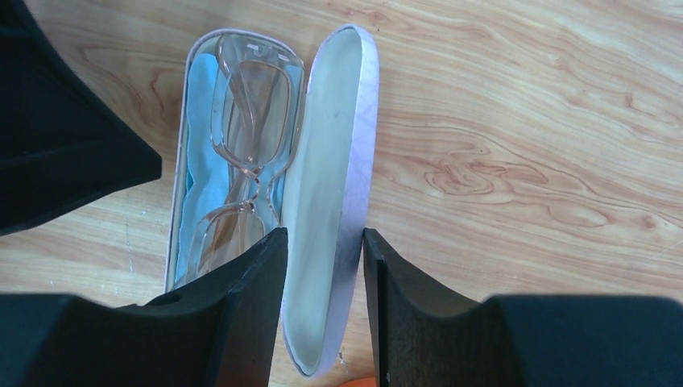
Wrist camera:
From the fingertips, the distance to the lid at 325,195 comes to 0.018 m.
